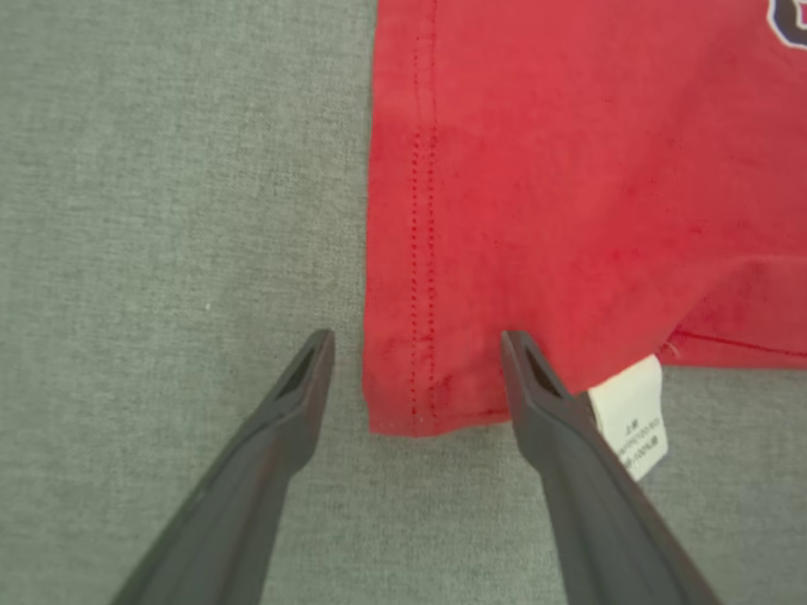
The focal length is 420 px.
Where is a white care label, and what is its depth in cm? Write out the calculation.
Position in the image: (633, 414)
Opposite edges: (616, 374), (663, 457)
Span in the image = sqrt((663 - 616)^2 + (457 - 374)^2) = 95 px
True span ≈ 2.7 cm
Depth = focal length * true span / span in the image = 420 * 2.7 / 95 = 11.9 cm
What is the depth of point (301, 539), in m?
0.102
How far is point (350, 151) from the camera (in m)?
0.114
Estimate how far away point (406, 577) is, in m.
0.104
